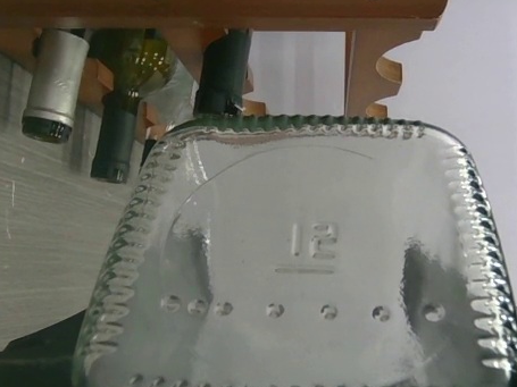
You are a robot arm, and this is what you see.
<question>Could a small rightward step, from the camera's view, help line the gripper up with the bottle at (49, 112)?</question>
<answer>No</answer>
<question>On which side should I place a label so it stays clear of the bottle at (49, 112), left or right?</question>
<answer>Right</answer>
